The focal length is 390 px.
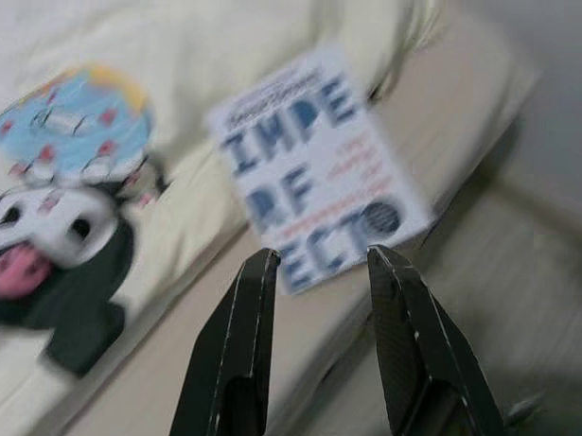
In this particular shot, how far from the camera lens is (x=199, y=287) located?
34.7cm

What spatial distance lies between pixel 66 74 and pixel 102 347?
27.3 cm

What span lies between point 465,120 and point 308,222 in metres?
0.227

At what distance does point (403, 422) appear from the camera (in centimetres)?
7.7

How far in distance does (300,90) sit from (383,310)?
0.302 meters

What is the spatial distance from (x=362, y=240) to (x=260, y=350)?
10.23 inches

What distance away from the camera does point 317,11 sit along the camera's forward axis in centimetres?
40.1

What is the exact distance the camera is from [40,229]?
32.3 centimetres

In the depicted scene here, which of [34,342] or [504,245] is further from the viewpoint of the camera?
[504,245]

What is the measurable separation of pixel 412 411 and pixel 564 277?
0.923 meters

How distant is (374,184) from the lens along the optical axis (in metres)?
0.332

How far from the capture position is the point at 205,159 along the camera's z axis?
364 millimetres

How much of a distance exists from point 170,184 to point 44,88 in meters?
0.170

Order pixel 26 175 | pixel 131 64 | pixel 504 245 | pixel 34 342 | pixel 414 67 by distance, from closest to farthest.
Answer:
pixel 34 342
pixel 26 175
pixel 131 64
pixel 414 67
pixel 504 245

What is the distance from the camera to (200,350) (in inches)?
2.84

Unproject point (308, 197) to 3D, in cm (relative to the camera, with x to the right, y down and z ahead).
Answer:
(1.5, -1.9, 34.4)

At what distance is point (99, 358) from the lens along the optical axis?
0.301 metres

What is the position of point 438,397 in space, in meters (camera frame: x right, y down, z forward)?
(0.026, 0.032, 0.068)

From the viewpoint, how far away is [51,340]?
0.996ft

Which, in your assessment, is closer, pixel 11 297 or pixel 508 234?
pixel 11 297

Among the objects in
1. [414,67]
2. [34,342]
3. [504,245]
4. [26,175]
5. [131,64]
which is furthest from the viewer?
[504,245]

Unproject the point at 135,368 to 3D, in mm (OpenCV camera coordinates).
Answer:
(-129, 125, 322)

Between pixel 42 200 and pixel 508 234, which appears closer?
pixel 42 200
